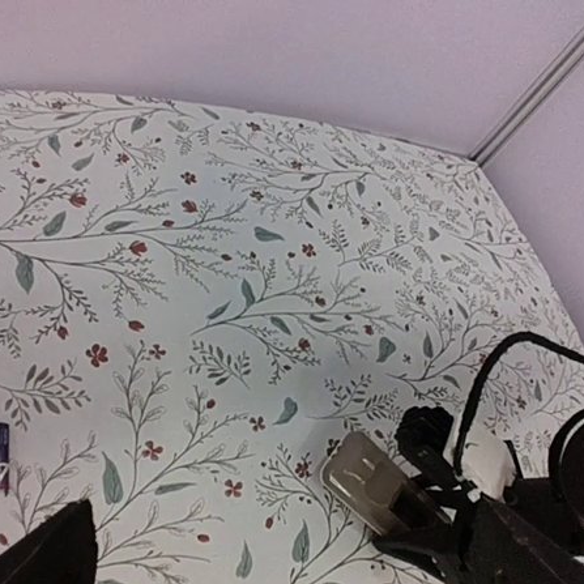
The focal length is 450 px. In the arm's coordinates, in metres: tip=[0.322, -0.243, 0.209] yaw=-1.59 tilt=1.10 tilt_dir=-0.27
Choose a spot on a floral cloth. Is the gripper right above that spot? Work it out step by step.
Floral cloth: at (184, 293)
Where the gripper would land: (147, 551)
Gap right in the image ≈ 0.004 m
Gap up in the image ≈ 0.202 m
Image right, in the arm's axes = (cos(yaw), sin(yaw)) = (cos(-1.59), sin(-1.59)) = (-0.019, -1.000)
Image up, in the arm's axes = (-sin(yaw), cos(yaw)) = (1.000, -0.019)
Move = gap right · image right + gap up · image up = 0.004 · (-0.019, -1.000) + 0.202 · (1.000, -0.019) = (0.202, -0.008) m
New position = tip + move = (0.322, -0.243) + (0.202, -0.008) = (0.524, -0.251) m
Length of the move = √(0.202² + (-0.008)²) = 0.202 m
Lined up (within 0.02 m)? 0.202 ≥ 0.02, so no
